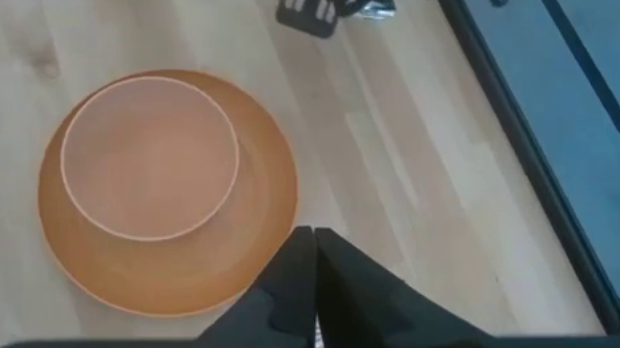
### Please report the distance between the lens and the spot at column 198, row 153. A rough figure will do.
44cm.

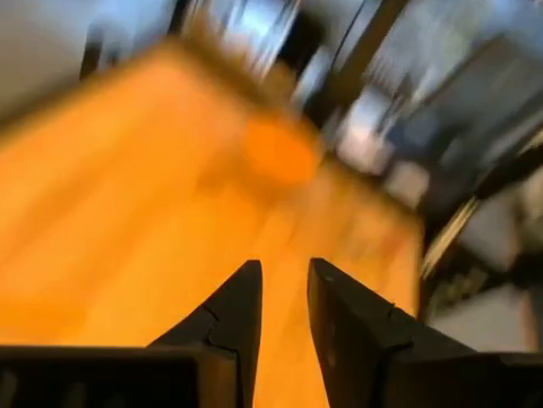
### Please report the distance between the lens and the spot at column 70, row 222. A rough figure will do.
44cm.

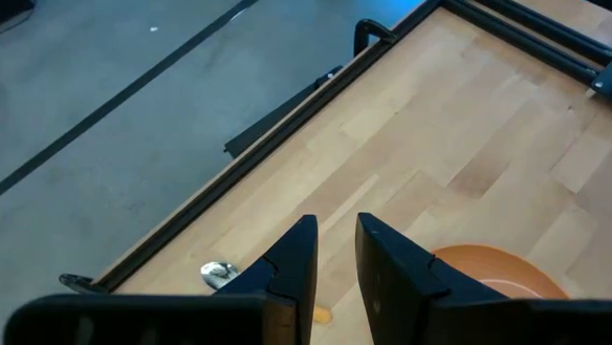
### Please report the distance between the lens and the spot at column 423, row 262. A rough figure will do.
7cm.

